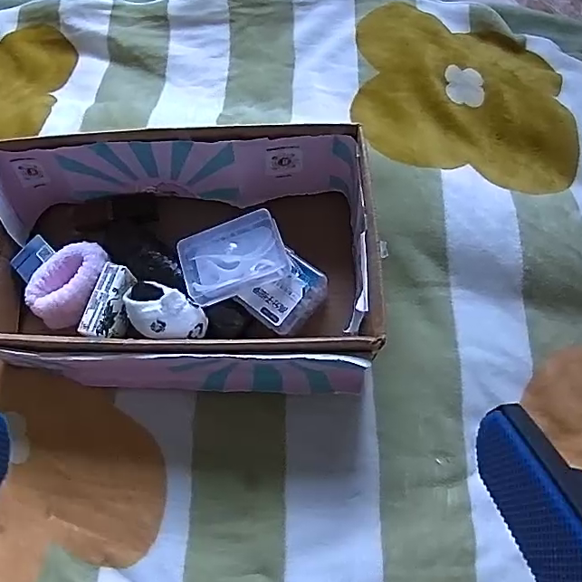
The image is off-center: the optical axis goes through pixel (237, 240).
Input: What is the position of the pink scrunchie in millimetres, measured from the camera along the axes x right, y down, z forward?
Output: (-132, 28, 391)
